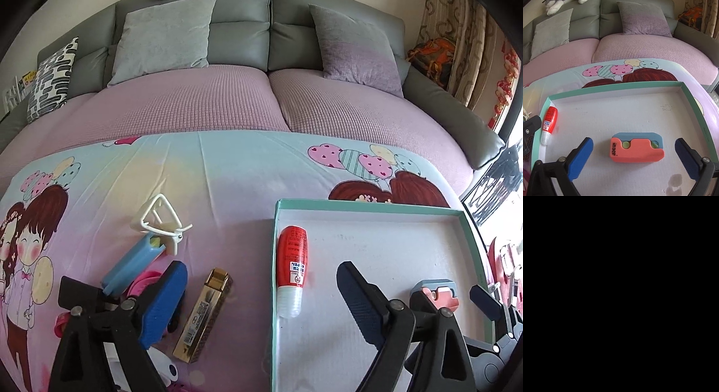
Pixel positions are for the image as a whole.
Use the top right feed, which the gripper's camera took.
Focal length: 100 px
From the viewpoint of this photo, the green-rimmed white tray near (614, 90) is 18 cm away.
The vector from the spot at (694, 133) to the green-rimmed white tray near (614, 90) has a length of 16 cm.
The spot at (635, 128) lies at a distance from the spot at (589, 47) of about 56 cm.
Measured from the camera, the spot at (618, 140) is 12 cm away.
